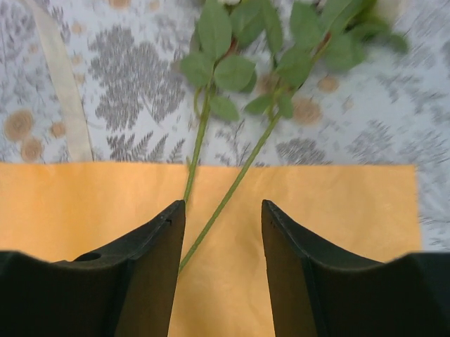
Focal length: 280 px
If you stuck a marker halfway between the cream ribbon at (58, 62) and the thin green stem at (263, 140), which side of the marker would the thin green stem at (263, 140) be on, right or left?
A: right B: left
A: right
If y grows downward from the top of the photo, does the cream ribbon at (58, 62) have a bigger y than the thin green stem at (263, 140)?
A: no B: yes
A: no
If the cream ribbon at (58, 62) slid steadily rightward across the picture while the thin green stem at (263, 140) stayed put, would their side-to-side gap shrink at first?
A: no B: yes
B: yes
